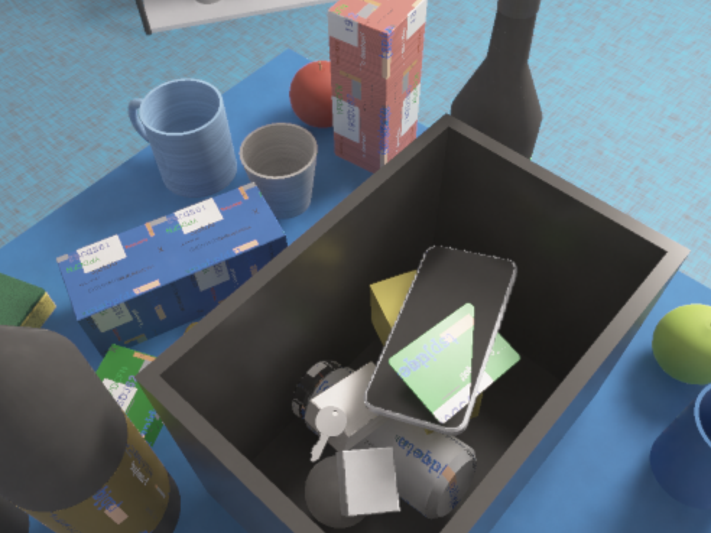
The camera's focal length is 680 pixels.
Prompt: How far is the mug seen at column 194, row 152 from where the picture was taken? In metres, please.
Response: Roughly 0.717 meters

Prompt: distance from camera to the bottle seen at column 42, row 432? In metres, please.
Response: Roughly 0.355 meters

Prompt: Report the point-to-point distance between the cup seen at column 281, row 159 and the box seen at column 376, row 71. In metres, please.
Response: Roughly 0.153 meters

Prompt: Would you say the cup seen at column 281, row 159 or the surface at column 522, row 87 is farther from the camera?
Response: The cup seen at column 281, row 159

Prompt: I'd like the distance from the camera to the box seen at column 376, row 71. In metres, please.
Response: Roughly 0.672 meters

